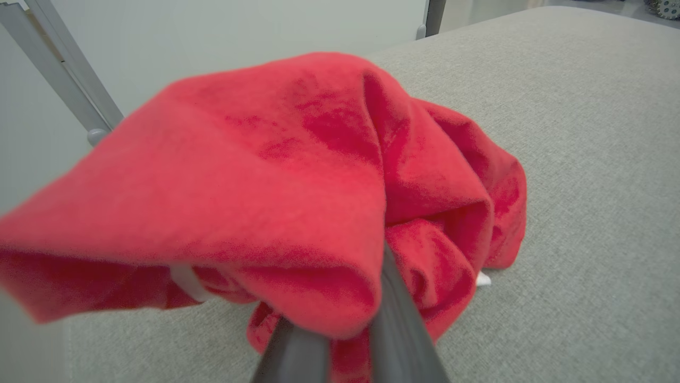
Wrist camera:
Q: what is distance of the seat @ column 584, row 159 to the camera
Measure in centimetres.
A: 20.6 centimeters
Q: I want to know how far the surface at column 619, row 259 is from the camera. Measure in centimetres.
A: 15.2 centimeters
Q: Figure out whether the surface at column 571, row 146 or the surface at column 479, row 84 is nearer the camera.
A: The surface at column 571, row 146
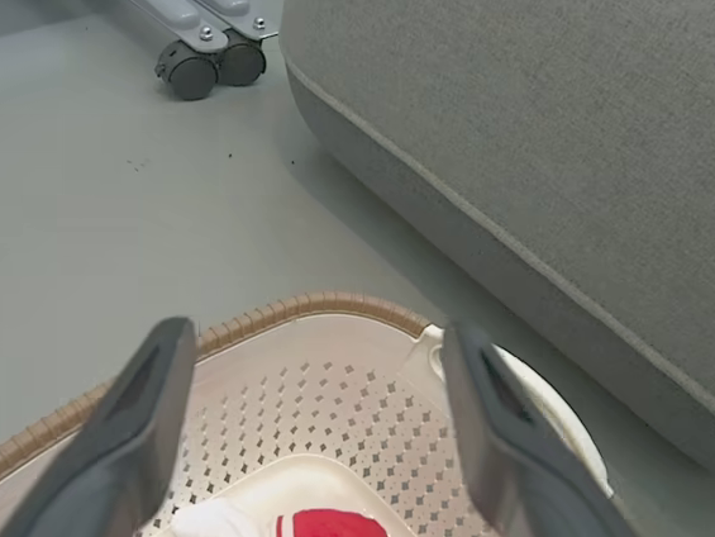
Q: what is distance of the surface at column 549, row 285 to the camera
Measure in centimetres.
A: 43.7 centimeters
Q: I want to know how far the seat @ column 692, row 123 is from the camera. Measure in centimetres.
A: 33.1 centimeters
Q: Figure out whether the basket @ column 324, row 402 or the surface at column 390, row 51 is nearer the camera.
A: The basket @ column 324, row 402
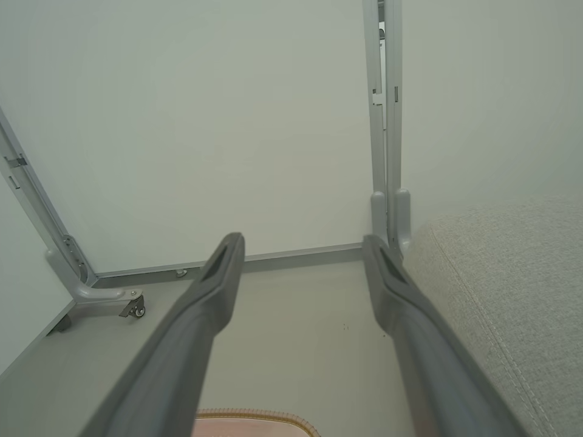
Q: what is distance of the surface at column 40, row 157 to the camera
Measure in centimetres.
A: 80.7 centimeters
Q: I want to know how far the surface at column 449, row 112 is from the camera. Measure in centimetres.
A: 70.6 centimeters
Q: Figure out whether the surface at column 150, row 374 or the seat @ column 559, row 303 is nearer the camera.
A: The surface at column 150, row 374
